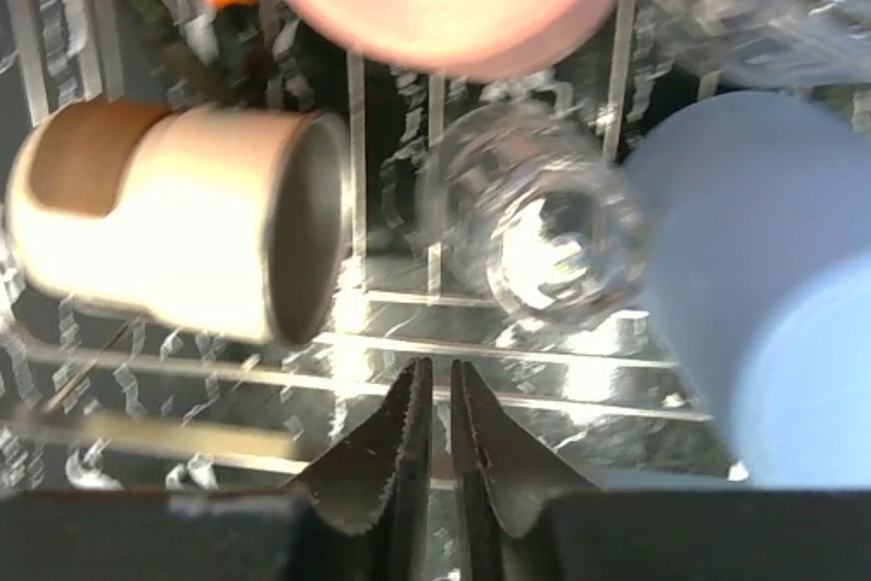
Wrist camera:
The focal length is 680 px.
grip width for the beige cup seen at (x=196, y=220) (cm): 6.3
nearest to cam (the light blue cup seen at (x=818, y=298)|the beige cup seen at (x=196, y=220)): light blue cup
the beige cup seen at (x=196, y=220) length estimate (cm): 10.4
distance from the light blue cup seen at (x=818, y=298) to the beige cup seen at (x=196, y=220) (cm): 15.0
